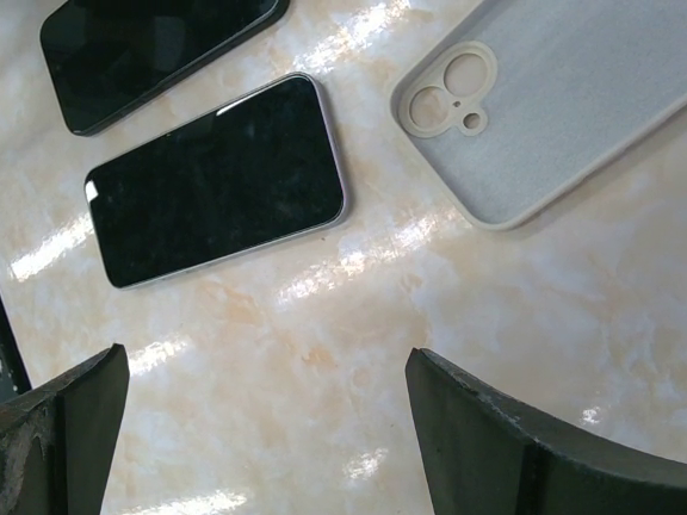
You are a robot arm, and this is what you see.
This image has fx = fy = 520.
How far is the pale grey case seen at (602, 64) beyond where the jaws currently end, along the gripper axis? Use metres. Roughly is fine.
0.10 metres.
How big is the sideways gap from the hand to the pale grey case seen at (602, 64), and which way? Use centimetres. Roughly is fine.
Right by 12 centimetres.
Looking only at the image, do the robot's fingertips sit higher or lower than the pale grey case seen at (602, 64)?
Lower.
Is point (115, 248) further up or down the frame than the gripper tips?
Up.
